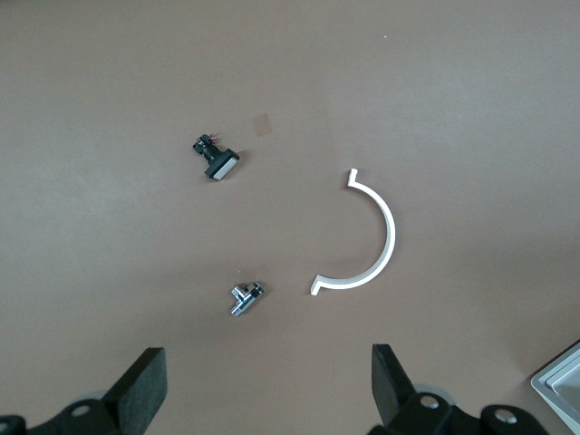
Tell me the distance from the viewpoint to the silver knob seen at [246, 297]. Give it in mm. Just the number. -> 526
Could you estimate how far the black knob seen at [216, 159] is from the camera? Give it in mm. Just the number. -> 502
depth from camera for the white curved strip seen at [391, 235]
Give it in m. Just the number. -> 0.509
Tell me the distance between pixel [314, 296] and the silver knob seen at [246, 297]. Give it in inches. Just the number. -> 4.0
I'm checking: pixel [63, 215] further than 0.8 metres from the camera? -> No.
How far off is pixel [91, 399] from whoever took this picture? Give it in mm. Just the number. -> 111
